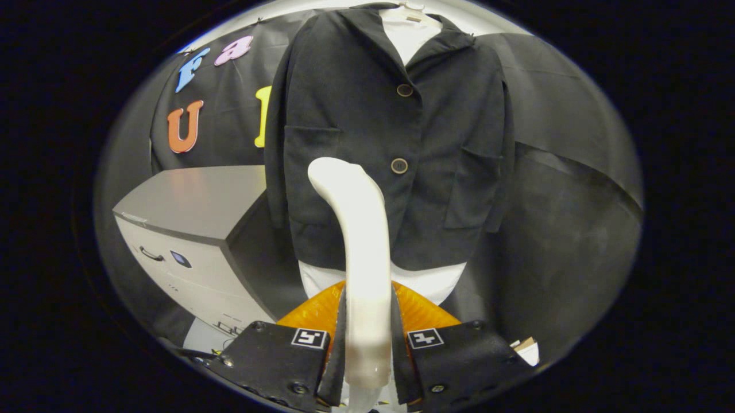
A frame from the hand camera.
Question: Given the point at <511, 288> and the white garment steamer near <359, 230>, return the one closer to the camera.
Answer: The white garment steamer near <359, 230>.

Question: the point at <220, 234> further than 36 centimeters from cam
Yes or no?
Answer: No.

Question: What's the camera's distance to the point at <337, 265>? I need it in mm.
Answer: 289 millimeters.

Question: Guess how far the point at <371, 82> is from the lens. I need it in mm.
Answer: 180 millimeters.

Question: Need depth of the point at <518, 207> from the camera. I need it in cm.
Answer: 45.1 centimeters.

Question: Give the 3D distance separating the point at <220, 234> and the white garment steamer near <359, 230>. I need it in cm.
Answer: 19.1 centimeters.

